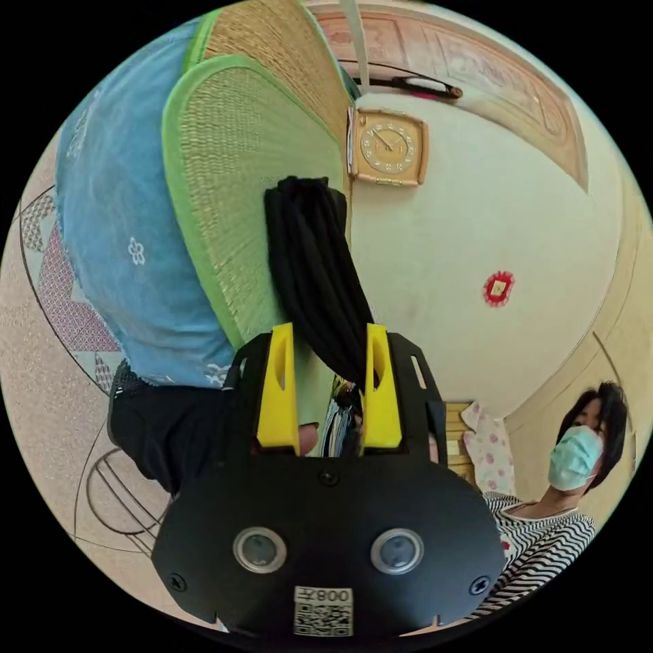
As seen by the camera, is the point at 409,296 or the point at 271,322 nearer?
the point at 271,322

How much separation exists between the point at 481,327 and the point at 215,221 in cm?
186.8

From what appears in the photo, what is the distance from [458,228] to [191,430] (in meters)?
1.467

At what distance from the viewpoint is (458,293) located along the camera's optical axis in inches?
47.88

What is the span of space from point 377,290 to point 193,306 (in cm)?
133.5

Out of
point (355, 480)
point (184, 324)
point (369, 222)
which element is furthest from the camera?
point (369, 222)

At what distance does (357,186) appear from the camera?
0.926 metres

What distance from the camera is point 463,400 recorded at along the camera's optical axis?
6.721 ft

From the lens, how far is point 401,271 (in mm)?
1228

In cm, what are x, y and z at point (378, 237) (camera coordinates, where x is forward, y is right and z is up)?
(111.4, 31.7, 60.5)

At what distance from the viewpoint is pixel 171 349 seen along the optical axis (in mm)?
190

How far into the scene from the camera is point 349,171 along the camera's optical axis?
771mm

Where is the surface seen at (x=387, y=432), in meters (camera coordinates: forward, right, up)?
(0.064, 0.022, -0.037)

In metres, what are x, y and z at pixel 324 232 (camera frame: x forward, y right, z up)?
(0.210, -0.005, 0.119)

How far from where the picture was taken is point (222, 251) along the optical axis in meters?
0.149

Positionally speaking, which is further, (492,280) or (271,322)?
(492,280)

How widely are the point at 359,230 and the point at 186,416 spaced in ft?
4.084

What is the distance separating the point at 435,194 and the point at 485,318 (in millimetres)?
1066

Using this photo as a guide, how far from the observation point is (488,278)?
1.078m

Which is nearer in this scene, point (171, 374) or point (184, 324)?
point (184, 324)

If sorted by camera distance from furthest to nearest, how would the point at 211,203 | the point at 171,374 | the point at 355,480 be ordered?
1. the point at 171,374
2. the point at 211,203
3. the point at 355,480

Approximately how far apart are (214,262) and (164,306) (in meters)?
0.071

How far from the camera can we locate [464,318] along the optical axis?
133.6 centimetres
